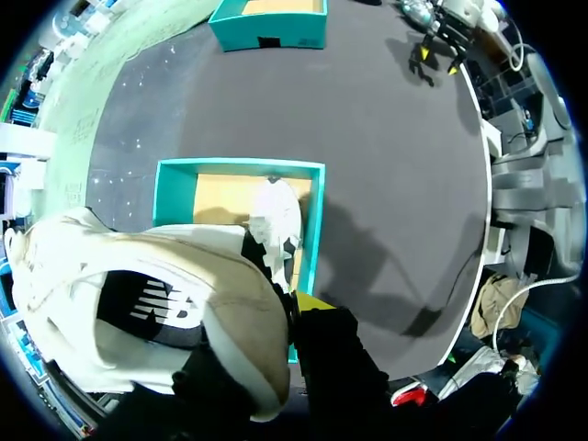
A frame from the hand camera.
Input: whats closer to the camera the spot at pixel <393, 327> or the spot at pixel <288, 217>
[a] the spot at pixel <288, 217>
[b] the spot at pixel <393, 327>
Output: a
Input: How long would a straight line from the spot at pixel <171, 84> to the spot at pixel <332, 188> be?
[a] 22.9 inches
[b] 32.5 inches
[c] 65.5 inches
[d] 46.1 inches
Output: a
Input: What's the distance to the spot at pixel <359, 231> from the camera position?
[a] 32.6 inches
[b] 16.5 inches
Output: b
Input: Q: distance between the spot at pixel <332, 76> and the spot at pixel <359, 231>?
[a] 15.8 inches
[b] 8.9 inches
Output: a
